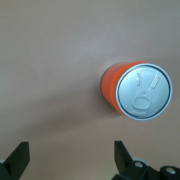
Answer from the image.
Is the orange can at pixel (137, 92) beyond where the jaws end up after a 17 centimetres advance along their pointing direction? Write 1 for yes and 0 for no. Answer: 1
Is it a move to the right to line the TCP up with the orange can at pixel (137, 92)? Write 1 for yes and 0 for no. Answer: 1
